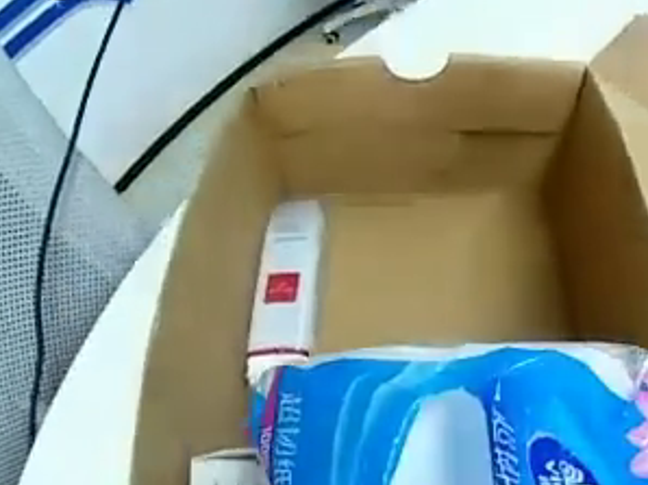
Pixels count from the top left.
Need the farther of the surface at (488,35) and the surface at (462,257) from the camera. The surface at (488,35).
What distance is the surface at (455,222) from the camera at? 23.6 cm.
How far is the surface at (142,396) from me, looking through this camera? 11.9 cm.
